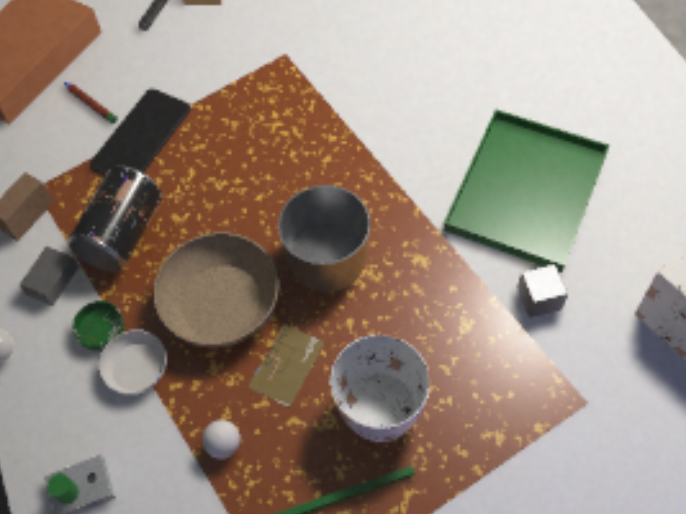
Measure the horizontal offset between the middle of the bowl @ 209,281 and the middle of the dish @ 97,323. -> ~14.4 cm
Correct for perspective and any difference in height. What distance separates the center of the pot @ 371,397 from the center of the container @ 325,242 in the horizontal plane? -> ~19.7 cm
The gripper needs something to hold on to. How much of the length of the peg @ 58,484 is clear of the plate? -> ~3.3 cm
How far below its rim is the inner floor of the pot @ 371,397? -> ~7.8 cm
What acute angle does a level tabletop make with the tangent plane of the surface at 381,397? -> ~0 deg
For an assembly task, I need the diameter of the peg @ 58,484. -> ~2.3 cm
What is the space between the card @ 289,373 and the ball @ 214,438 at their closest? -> ~5.2 cm
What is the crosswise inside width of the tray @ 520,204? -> ~14.3 cm
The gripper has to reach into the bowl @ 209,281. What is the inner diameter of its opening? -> ~13.9 cm
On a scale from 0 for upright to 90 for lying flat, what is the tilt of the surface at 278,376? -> ~90 deg
